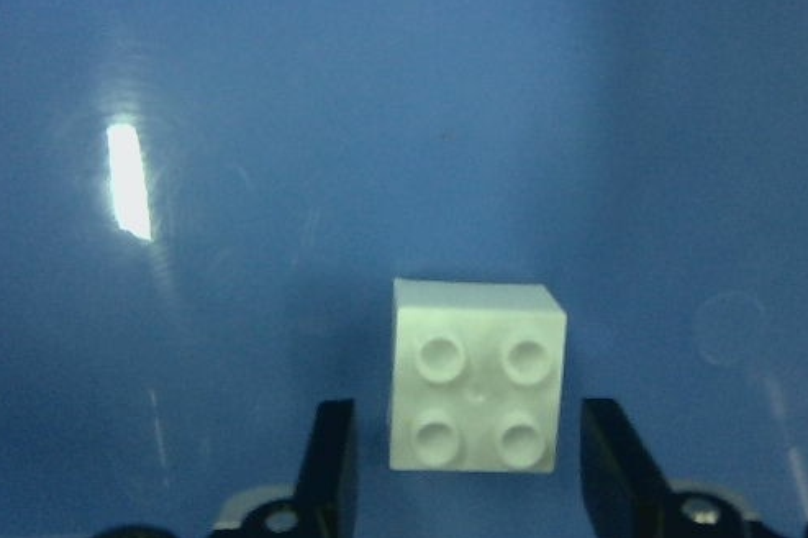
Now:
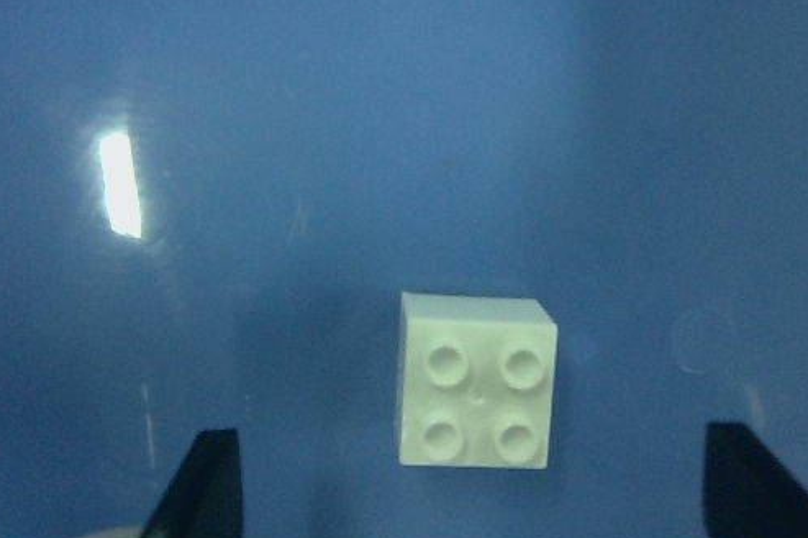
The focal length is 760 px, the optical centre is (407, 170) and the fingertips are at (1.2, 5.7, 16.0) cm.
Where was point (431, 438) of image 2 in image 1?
[424, 440]
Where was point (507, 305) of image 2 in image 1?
[510, 292]
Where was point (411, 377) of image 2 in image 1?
[401, 373]
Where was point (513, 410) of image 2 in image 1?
[517, 408]
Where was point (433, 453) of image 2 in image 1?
[426, 457]
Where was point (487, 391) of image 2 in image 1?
[487, 387]
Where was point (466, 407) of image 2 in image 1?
[463, 405]
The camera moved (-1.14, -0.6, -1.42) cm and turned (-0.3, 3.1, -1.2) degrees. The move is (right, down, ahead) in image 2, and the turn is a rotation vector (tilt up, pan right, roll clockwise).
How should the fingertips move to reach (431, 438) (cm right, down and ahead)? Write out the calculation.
Same point in image 1: (424, 440)
Lens distortion: small
Without the rotation = (424, 440) rotated by (0.3, -3.1, 1.2) degrees = (377, 436)
Shift in x = 377 - 431 = -54 px
Pixels from centre = 377 - 407 = -30 px
Depth = (focal length * move right - pixels from centre * move ahead) / shift = (760 * (-1.14) - (-30) * (-1.42)) / (-54) = (-866.4 - 42.6) / (-54) = -909 / (-54) = 16.8 cm
Right of the camera = (x - centre x) * depth / focal length = (431 - 407) * 16.8 / 760 = 0.5 cm
Down from the camera = (y - centre y) * depth / focal length = (438 - 170) * 16.8 / 760 = 5.9 cm
Offset = (right, down, depth) - fingertips = (0.5, 5.9, 16.8) - (1.2, 5.7, 16.0) = (-0.7, 0.2, 0.8) cm
Between the fingers? maybe
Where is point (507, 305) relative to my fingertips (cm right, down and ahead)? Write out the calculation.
Same point in image 1: (510, 292)
Lens distortion: small
Without the rotation = (510, 292) rotated by (0.3, -3.1, 1.2) degrees = (466, 289)
Shift in x = 466 - 507 = -41 px
Pixels from centre = 466 - 407 = 59 px
Depth = (focal length * move right - pixels from centre * move ahead) / shift = (760 * (-1.14) - 59 * (-1.42)) / (-41) = (-866.4 - (-83.78)) / (-41) = -782.62 / (-41) = 19.1 cm
Right of the camera = (x - centre x) * depth / focal length = (507 - 407) * 19.1 / 760 = 2.5 cm
Down from the camera = (y - centre y) * depth / focal length = (305 - 170) * 19.1 / 760 = 3.4 cm
Offset = (right, down, depth) - fingertips = (2.5, 3.4, 19.1) - (1.2, 5.7, 16.0) = (1.3, -2.3, 3.1) cm
Between the fingers? no
